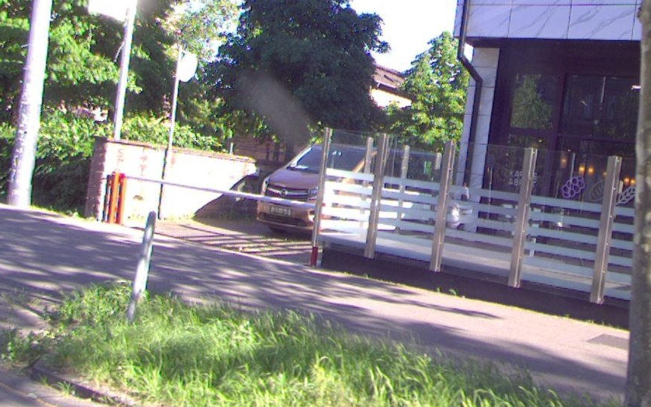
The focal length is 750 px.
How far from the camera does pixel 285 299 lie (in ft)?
29.4

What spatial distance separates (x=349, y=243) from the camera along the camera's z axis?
1164cm

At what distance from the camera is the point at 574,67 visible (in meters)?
14.4

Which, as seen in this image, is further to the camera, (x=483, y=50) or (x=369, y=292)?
(x=483, y=50)

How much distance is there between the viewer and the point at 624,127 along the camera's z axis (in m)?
15.4

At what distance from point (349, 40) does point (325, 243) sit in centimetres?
1783

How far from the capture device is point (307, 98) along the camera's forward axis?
25.7 meters

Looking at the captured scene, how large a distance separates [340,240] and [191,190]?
355cm

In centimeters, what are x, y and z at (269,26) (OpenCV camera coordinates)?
(-195, -621, 2798)

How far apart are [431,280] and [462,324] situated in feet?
8.08

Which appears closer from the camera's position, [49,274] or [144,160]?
[49,274]

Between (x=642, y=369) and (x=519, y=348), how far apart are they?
1.21m

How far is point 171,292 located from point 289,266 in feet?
11.5

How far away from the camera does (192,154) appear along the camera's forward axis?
1658 cm

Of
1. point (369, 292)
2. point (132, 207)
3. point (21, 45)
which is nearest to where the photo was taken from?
point (369, 292)

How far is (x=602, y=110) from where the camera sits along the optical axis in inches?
589

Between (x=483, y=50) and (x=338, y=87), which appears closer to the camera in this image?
(x=483, y=50)

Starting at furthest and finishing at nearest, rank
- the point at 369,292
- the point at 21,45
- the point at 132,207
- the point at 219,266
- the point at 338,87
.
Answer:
1. the point at 338,87
2. the point at 21,45
3. the point at 132,207
4. the point at 219,266
5. the point at 369,292

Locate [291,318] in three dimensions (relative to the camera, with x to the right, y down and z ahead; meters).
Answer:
(-0.33, 1.15, 7.92)

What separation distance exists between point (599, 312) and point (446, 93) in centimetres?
2840

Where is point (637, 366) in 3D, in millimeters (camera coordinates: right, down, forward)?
(3046, 1540, 6923)

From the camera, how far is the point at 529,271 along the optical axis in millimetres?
10138

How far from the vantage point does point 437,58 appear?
3765cm
